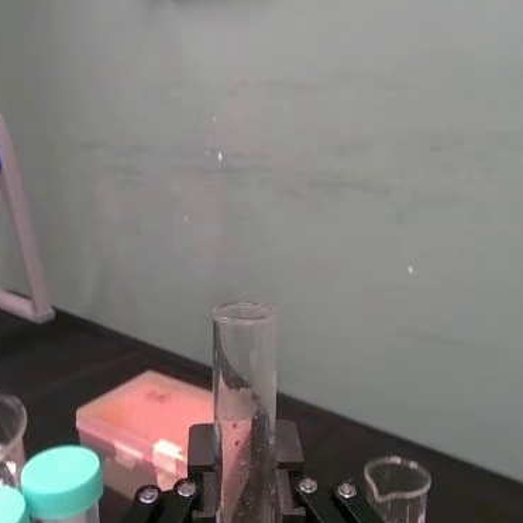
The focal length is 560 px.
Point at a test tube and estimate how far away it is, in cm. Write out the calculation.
Pixel: (243, 471)
Endpoints: (215, 428), (274, 428)
Size in the image = 274 - 215 = 59 px
Actual size ~ 1.6 cm
Depth = focal length * actual size / size in the image = 560 * 1.6 / 59 = 15.2 cm
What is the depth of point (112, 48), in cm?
101.6
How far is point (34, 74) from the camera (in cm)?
119.9
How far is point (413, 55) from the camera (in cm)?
66.6
